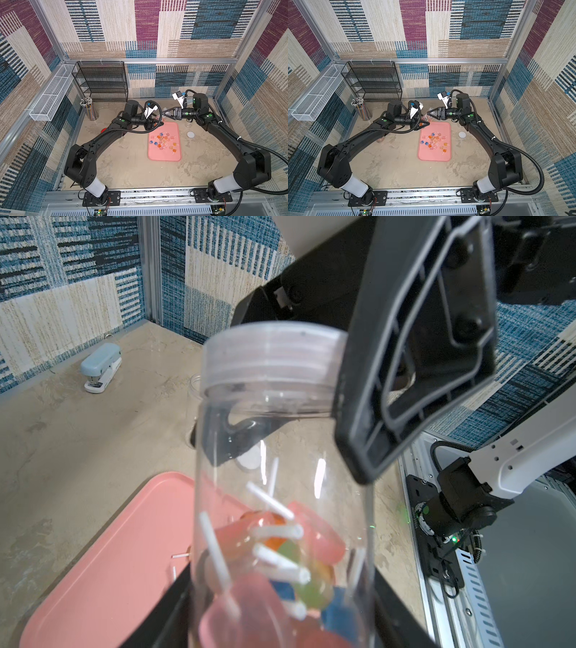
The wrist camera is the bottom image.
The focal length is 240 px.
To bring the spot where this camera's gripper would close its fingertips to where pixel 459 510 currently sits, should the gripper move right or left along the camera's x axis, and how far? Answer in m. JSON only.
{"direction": "right", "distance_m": 0.272}

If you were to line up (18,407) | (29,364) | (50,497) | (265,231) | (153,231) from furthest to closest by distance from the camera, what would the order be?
1. (153,231)
2. (265,231)
3. (29,364)
4. (18,407)
5. (50,497)

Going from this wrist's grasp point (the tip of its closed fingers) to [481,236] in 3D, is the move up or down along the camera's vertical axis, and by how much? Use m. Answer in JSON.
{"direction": "up", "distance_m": 0.100}

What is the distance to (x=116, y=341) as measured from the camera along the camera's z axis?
533 millimetres

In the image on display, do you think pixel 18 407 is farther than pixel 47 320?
No

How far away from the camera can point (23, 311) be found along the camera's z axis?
0.379m

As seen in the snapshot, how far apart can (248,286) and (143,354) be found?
0.285 metres

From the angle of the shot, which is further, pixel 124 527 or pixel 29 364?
pixel 29 364

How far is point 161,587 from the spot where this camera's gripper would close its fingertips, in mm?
262

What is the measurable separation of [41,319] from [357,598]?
24.00 inches

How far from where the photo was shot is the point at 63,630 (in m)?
0.235

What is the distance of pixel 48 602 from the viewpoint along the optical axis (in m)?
0.242

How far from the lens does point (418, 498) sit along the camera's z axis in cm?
49.8

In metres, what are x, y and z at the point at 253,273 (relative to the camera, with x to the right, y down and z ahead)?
(-0.079, -0.345, 0.550)

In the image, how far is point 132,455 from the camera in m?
0.374

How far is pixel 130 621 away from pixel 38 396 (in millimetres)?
371

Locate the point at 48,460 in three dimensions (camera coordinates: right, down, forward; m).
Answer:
(-0.336, 0.037, 0.332)

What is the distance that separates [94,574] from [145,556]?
0.166 ft

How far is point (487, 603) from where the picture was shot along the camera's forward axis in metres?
0.401

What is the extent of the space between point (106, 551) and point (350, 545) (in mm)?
335

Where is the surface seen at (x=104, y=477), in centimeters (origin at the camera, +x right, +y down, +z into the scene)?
(-26.1, 6.0, 34.0)

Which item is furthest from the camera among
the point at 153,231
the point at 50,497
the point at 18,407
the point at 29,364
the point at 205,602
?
the point at 153,231

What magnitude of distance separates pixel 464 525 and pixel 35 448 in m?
0.654

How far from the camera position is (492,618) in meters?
0.386

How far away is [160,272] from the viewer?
23.54 inches

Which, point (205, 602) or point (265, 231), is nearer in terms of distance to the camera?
point (205, 602)

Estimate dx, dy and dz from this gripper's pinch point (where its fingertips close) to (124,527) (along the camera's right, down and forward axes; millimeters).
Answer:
(-206, 65, 209)
